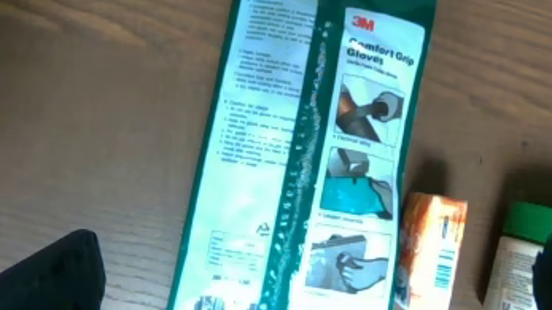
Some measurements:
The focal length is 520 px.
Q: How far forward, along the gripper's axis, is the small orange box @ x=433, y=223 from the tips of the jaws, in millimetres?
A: 178 millimetres.
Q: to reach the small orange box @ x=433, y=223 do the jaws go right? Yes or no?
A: Yes.
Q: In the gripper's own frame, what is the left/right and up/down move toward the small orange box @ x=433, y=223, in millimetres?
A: Right by 74 millimetres / down by 150 millimetres.
